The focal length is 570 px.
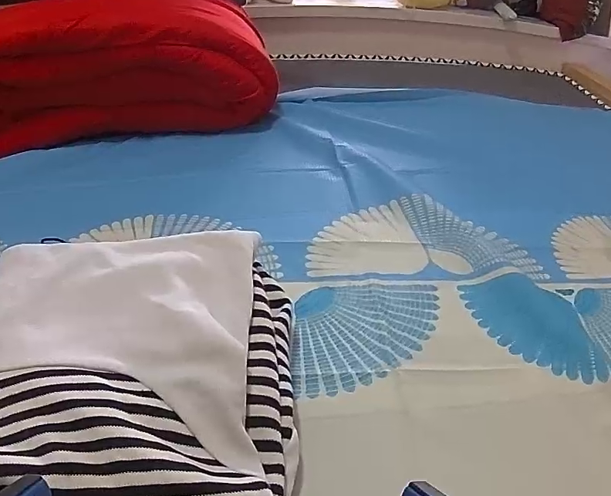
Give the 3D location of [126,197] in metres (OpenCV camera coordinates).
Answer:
(-0.235, -0.072, 0.740)

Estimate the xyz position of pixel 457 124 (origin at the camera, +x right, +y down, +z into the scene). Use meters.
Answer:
(0.266, -0.222, 0.979)

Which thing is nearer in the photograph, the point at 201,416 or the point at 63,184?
the point at 201,416

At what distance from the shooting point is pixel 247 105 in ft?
3.08

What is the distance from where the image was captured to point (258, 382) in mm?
368

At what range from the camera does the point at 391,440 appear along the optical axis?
1.289 feet

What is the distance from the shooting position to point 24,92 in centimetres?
86.3

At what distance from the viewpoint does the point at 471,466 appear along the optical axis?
0.37 metres

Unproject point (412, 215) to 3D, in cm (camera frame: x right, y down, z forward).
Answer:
(12.7, -4.1, 68.3)

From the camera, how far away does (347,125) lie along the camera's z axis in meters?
0.95

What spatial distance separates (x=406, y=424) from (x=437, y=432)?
0.02 meters

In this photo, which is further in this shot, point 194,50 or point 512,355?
point 194,50

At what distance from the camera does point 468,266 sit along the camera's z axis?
59.2 cm

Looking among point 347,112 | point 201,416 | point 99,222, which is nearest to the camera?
point 201,416

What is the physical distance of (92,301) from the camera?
398mm

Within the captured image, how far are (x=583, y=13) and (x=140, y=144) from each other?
4.172 ft

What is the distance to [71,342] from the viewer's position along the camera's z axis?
1.192 ft

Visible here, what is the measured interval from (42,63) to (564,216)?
80.5 centimetres

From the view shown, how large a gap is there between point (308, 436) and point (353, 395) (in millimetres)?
55

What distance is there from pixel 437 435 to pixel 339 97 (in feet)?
2.65

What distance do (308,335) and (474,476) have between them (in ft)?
0.62

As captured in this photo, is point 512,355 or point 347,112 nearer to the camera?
point 512,355

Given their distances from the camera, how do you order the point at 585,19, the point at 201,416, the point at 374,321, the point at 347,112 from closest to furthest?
the point at 201,416 → the point at 374,321 → the point at 347,112 → the point at 585,19
